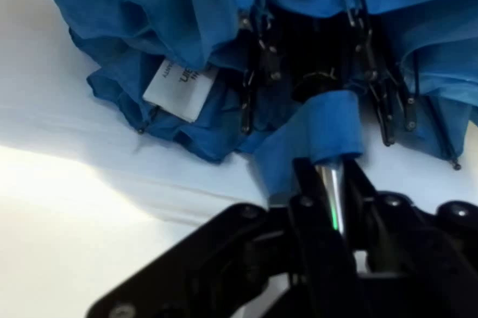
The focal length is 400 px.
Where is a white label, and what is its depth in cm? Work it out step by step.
Pixel: (177, 91)
Edges: (156, 72), (207, 97)
Size in pixels = sqrt((207 - 156)^2 + (97 - 72)^2) = 57 px
Real size ≈ 2.7 cm
Depth = focal length * real size / size in pixels = 400 * 2.7 / 57 = 18.9 cm
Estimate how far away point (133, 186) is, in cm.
19.7
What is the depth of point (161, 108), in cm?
19.8
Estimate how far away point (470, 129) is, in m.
0.24
